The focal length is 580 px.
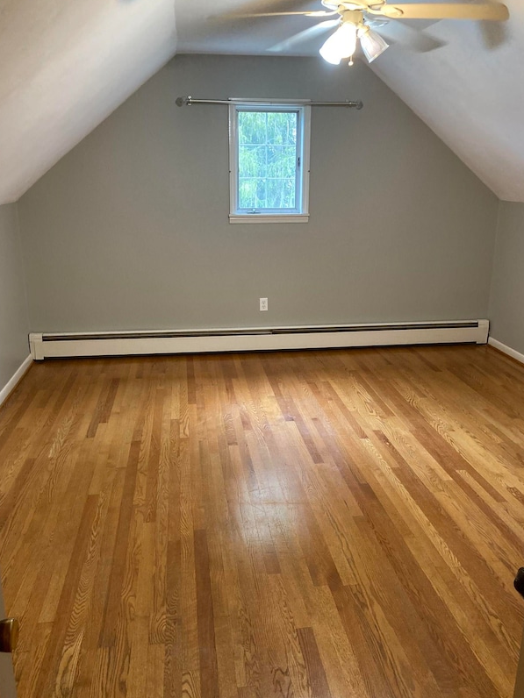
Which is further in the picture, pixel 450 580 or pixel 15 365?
pixel 15 365

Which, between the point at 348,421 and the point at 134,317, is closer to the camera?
the point at 348,421

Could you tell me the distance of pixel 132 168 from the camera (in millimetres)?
4254

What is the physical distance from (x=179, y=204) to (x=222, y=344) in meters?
1.13

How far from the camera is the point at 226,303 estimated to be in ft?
15.2

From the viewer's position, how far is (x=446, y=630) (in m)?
1.91

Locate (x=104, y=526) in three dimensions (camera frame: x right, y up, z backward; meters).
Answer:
(-0.67, -0.75, -2.45)

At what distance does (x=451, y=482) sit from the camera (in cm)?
280

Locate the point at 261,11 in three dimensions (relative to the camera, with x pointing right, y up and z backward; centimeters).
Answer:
(0, 178, -305)

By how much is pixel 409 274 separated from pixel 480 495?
2.45 meters

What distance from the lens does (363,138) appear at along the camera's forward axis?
4437 millimetres

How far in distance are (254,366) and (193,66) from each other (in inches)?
87.1

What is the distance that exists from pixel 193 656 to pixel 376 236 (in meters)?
3.58

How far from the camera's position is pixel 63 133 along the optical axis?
3500 mm

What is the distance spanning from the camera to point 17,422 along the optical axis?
11.3ft

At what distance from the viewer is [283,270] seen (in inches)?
182

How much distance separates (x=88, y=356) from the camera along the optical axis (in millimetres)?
4556

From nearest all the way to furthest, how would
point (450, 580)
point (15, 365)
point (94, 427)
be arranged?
point (450, 580), point (94, 427), point (15, 365)

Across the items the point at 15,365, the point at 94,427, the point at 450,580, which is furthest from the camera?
the point at 15,365

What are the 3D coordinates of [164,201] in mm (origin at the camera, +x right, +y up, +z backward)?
(-732, 1111, -4346)

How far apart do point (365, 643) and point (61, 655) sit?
0.95 m

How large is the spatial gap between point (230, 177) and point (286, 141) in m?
0.53

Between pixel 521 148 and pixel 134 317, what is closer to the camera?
pixel 521 148
